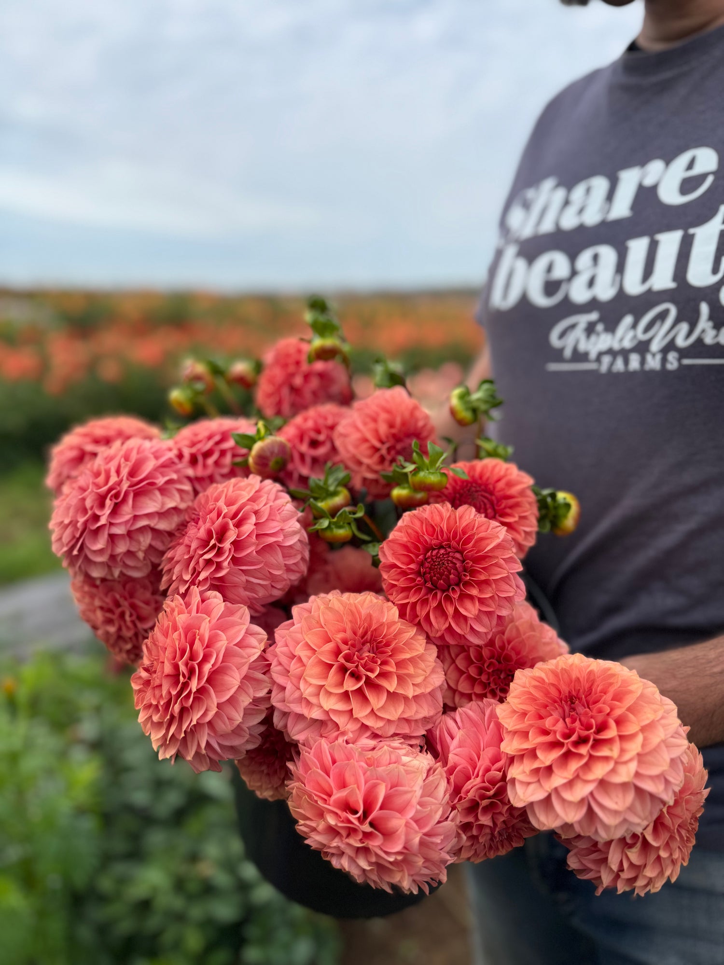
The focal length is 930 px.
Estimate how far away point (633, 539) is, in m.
0.790
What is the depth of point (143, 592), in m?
0.635
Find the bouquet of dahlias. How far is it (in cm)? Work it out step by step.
Pixel: (366, 626)
Endpoints: (100, 419), (675, 872)
Apparent span = sqrt((675 - 100)**2 + (872 - 419)**2) = 732 px
Real span ~ 43.1 cm
Distance from the camera = focal length * real span / apparent span = 930 * 43.1 / 732 = 54.8 cm
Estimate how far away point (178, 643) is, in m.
0.526
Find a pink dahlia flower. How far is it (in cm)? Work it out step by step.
Pixel: (591, 748)
Endpoints: (515, 678), (658, 809)
Apparent span = sqrt((658 - 515)**2 + (809 - 678)**2) = 194 px
Real span ~ 10.2 cm
Distance from the camera = focal length * real span / apparent span = 930 * 10.2 / 194 = 48.9 cm
